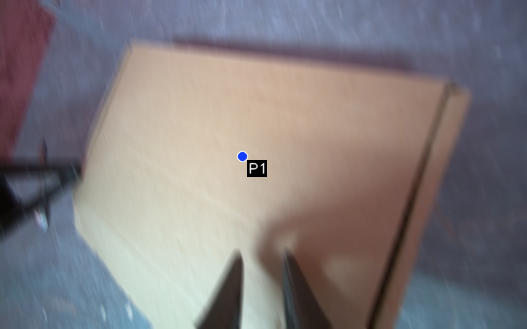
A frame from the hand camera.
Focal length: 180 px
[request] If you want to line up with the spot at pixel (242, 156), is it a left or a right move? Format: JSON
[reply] {"result": "left"}
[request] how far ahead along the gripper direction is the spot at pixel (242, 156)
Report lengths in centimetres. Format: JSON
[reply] {"result_cm": 4.5}
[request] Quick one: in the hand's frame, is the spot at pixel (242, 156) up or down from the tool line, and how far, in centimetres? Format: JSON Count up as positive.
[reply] {"up_cm": 3.7}
